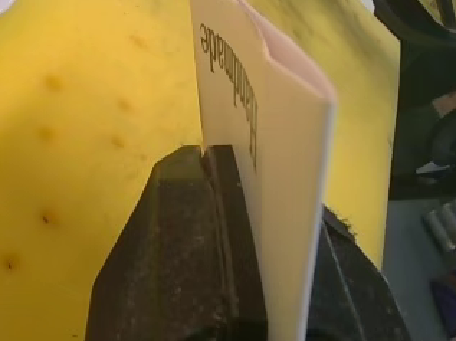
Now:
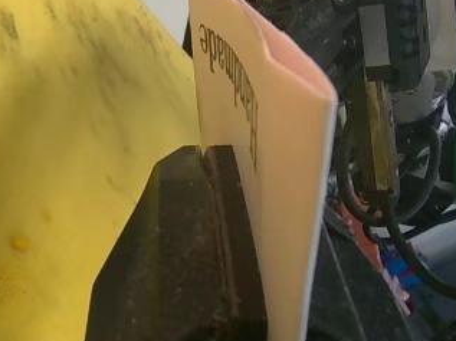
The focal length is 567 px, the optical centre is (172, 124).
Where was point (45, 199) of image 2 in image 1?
hidden
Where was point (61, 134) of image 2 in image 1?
hidden
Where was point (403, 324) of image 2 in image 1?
on the gripper
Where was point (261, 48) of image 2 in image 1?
on the gripper
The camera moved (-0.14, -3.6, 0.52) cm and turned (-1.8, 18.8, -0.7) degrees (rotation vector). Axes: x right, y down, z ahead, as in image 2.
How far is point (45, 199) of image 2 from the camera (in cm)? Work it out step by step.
Match in image 1: hidden, so can't triangulate
Depth: about 20.1 cm
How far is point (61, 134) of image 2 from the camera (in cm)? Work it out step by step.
Match in image 1: hidden, so can't triangulate
Depth: about 23.3 cm
